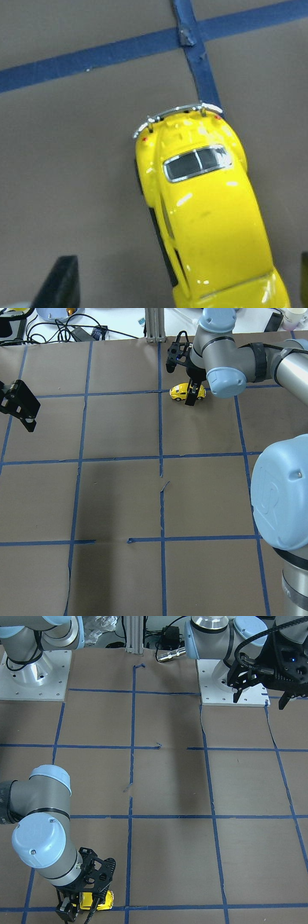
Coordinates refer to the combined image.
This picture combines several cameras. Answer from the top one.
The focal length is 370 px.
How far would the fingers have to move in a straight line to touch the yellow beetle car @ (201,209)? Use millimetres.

around 37 millimetres

